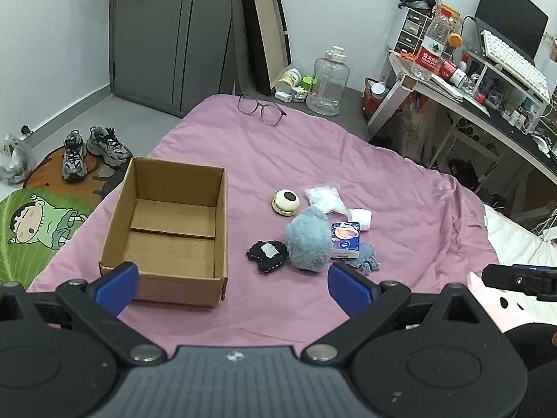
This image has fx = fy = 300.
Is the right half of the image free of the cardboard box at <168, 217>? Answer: yes
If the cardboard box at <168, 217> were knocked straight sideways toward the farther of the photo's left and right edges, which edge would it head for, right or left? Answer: right
